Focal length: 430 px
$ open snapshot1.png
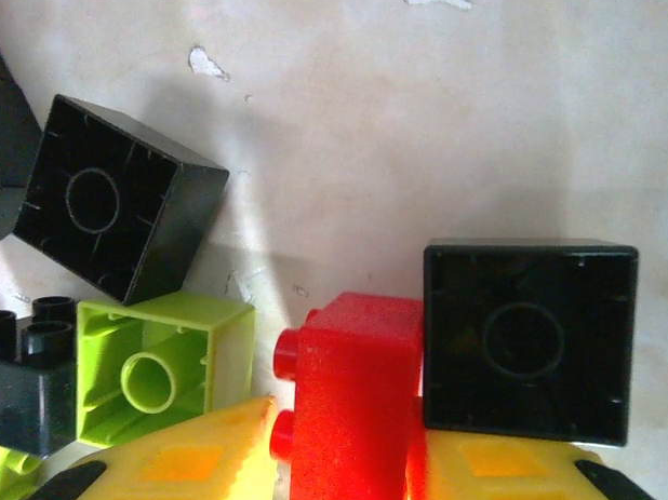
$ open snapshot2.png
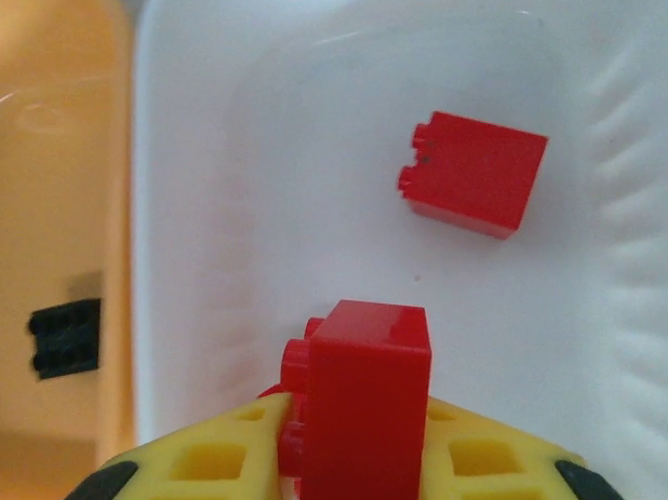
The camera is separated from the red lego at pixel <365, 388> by 6.3 cm.
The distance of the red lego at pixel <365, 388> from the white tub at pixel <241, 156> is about 14.6 cm.
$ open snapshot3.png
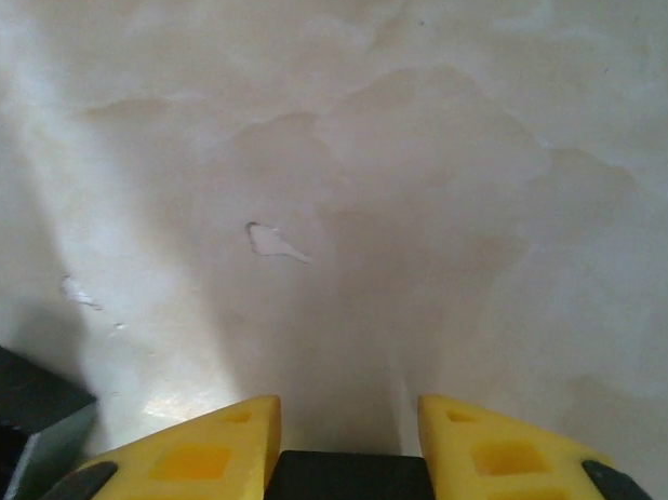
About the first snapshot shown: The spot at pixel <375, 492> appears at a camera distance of 6.9 cm.
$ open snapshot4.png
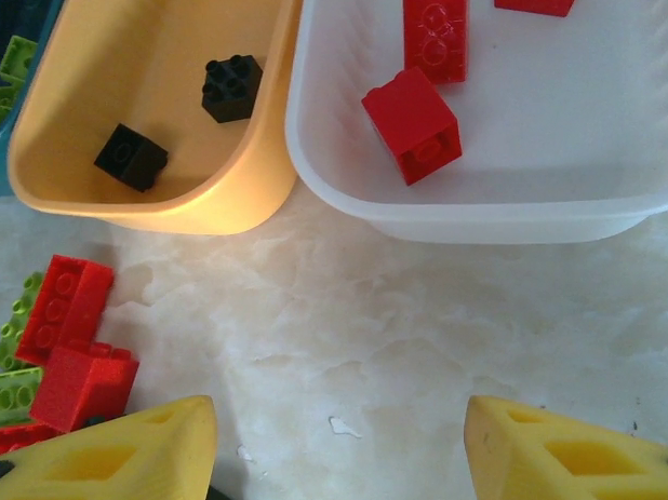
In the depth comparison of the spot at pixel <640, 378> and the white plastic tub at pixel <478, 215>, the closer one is the white plastic tub at pixel <478, 215>.
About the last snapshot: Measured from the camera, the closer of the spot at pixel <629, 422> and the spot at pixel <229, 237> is the spot at pixel <629, 422>.
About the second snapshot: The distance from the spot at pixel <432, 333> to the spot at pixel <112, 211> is 12.3 cm.
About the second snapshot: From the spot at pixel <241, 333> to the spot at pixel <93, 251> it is 9.4 cm.
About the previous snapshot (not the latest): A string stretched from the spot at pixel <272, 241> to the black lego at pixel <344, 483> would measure 5.3 cm.
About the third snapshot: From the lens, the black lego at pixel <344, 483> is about 8.0 cm away.
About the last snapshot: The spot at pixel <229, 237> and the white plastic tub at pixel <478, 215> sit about 15.6 cm from each other.
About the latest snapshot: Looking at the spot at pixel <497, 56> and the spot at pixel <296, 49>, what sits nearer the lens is the spot at pixel <296, 49>.
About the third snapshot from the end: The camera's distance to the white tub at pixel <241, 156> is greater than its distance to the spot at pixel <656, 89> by 6.4 cm.
